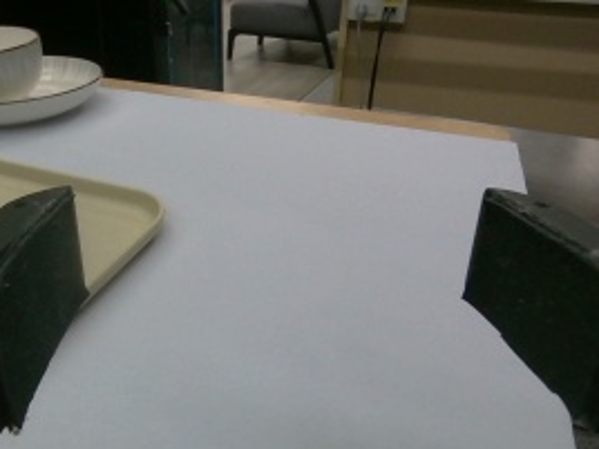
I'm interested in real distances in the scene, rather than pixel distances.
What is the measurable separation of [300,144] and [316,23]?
2.542 metres

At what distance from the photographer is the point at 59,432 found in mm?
176

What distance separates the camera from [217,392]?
0.197 metres

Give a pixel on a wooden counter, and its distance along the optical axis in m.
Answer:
(537, 50), 1.354 m

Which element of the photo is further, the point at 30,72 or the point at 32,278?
the point at 30,72

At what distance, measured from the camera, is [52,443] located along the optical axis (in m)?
0.171

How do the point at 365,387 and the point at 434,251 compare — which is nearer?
the point at 365,387

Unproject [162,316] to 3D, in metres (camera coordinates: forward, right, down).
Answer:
(0.234, -0.068, 0.045)

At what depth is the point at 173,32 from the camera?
1.621 metres

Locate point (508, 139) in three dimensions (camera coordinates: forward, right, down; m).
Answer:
(0.532, 0.216, -0.089)

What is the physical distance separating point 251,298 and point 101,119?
1.003 ft

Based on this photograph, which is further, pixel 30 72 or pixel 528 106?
pixel 528 106

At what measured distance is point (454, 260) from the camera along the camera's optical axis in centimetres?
28.4

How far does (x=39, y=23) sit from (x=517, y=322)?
4.854ft

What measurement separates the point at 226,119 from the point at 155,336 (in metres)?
0.297

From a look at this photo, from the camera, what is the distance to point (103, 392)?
7.60 inches

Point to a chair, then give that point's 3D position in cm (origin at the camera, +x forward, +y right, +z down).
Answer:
(280,12), at (277.6, -11.4, -121.0)

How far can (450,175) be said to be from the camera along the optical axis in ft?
1.252

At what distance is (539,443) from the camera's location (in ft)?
0.615
